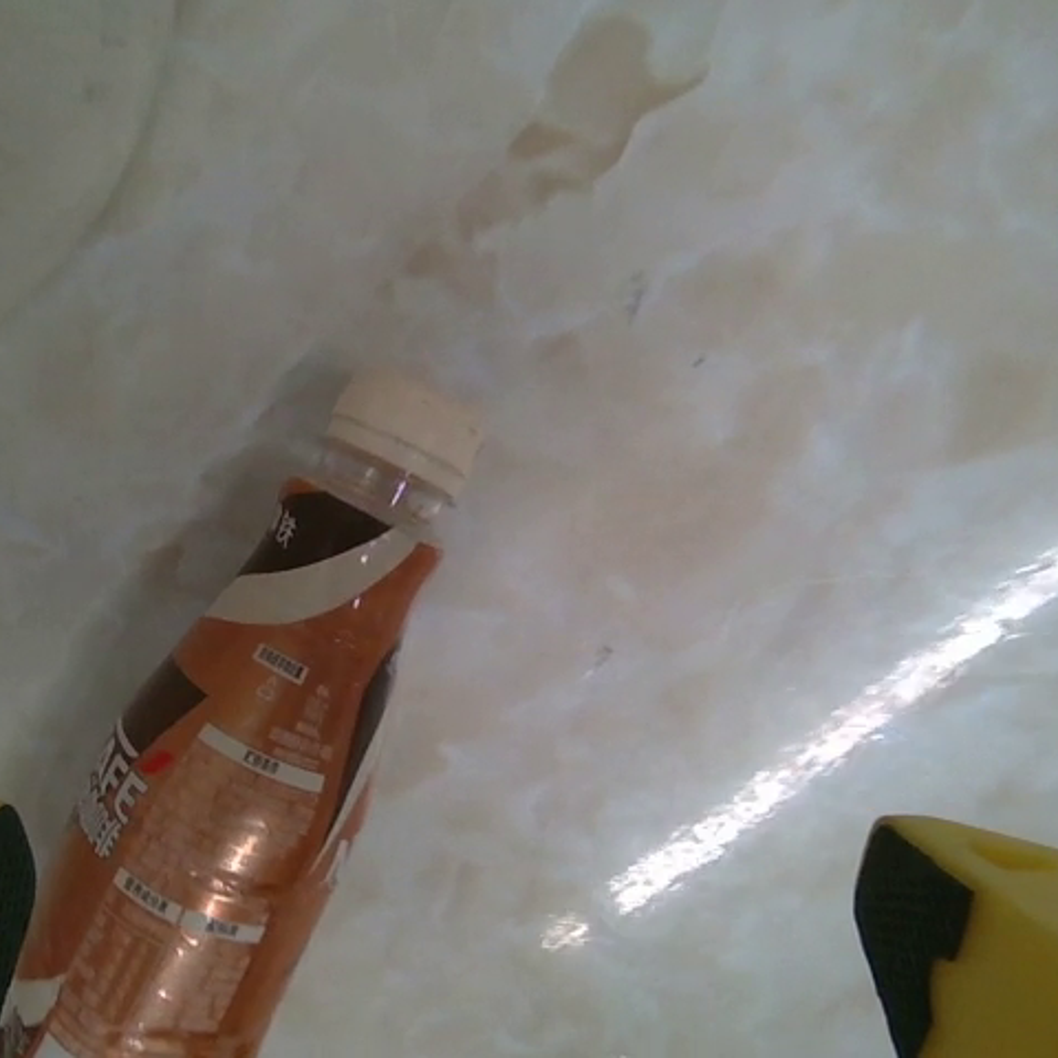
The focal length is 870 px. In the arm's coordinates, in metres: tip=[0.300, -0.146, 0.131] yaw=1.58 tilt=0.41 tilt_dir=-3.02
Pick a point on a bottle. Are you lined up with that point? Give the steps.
Bottle: pixel (243, 816)
Going straight down, the gripper lands at: (467, 653)
Gap right in the picture: about -0.040 m
Gap up in the picture: about -0.022 m
Picture right, in the arm's axes = (cos(yaw), sin(yaw)) = (cos(1.58), sin(1.58)) = (-0.009, 1.000)
Picture up, in the arm's axes = (-sin(yaw), cos(yaw)) = (-1.000, -0.009)
Move = gap right * picture right + gap up * picture up = -0.040 * (-0.009, 1.000) + (-0.022) * (-1.000, -0.009) = (0.022, -0.040) m
Goal = tip + move = (0.300, -0.146) + (0.022, -0.040) = (0.322, -0.186) m
Length of the move = sqrt(0.022^2 + (-0.040)^2) = 0.046 m
Lined up (within 0.02 m)? 0.046 >= 0.02, so no
